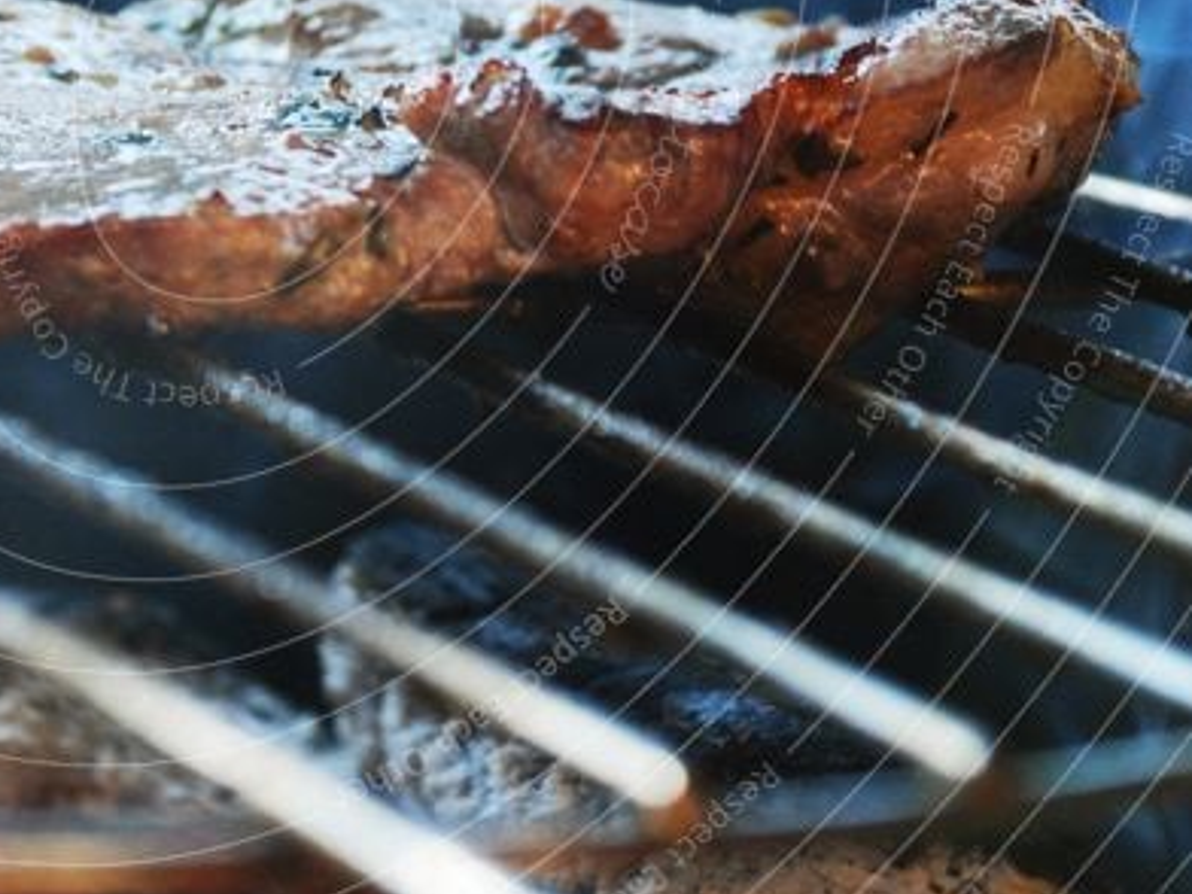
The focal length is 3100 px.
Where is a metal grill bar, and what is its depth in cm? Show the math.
Position in the image: (624, 585)
Endpoints: (180, 360), (983, 761)
Span in pixels = √((983 − 180)² + (761 − 360)²) = 898 px
True span ≈ 8.3 cm
Distance from the camera = focal length × true span / span in pixels = 3100 × 8.3 / 898 = 28.7 cm
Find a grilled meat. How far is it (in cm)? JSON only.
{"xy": [296, 135], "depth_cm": 29.2}
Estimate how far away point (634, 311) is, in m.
0.296
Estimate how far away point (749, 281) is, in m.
0.297
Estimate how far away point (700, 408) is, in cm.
29.7
